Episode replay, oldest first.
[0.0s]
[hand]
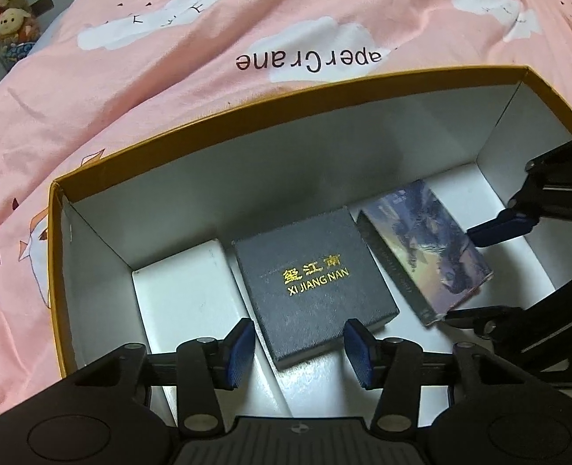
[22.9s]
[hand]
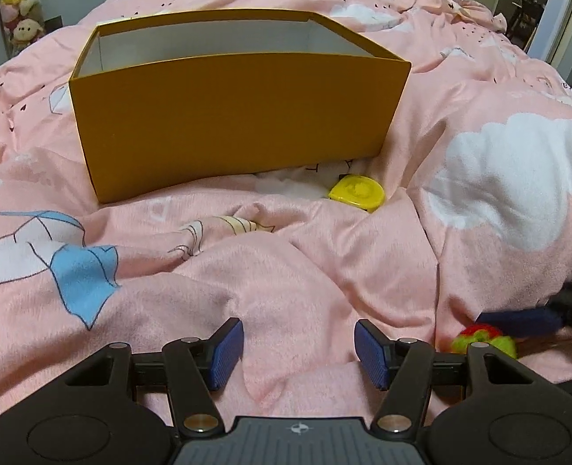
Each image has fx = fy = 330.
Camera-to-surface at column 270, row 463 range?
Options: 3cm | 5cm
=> 5cm
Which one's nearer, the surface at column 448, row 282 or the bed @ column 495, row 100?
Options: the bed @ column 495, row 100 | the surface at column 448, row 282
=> the surface at column 448, row 282
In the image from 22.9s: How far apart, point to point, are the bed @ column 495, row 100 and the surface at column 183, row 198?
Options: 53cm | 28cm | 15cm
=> 28cm
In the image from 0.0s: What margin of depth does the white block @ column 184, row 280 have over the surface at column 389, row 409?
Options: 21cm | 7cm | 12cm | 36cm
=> 12cm
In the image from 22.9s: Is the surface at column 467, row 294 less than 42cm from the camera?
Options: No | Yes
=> Yes
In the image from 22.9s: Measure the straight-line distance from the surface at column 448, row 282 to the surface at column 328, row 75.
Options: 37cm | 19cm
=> 19cm
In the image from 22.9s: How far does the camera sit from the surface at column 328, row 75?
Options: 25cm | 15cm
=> 25cm
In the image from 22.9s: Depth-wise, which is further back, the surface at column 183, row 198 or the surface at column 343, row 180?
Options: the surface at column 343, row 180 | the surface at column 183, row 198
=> the surface at column 343, row 180
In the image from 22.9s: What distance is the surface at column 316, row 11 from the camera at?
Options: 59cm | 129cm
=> 59cm
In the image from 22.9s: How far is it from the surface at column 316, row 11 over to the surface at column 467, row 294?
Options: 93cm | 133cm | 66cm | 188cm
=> 66cm
